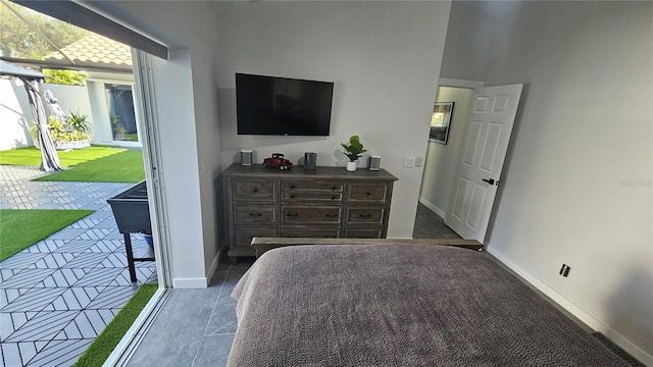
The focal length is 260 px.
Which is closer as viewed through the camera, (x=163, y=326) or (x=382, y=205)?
(x=163, y=326)

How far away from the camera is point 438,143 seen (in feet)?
14.8

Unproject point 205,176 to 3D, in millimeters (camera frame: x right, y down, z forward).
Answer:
(-1058, -58, 2287)

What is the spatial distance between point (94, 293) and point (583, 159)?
4342mm

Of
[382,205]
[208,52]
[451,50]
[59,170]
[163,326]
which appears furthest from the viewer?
[59,170]

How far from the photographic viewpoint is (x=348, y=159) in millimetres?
2957

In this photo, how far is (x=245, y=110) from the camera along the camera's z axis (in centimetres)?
246

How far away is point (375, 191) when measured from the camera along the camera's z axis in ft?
8.66

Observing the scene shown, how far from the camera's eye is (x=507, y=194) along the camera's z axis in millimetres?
3053

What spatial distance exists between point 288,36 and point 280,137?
3.26ft

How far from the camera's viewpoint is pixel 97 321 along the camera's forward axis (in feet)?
6.31

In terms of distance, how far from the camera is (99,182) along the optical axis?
4758 millimetres

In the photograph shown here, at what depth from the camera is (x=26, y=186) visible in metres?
4.05

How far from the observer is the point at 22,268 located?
2.42m

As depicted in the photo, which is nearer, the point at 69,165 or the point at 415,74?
the point at 415,74

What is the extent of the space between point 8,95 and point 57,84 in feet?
8.33

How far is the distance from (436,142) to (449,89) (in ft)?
2.87

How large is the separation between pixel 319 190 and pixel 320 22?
1655 mm

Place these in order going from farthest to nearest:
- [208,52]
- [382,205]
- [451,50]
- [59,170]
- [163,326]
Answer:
1. [59,170]
2. [451,50]
3. [382,205]
4. [208,52]
5. [163,326]

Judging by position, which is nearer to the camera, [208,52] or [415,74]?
[208,52]

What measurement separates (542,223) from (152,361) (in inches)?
137

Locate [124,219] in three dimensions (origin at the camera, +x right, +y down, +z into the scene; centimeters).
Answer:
(-169, 30, 219)

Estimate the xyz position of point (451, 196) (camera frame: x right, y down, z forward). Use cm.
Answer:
(188, 19, 393)
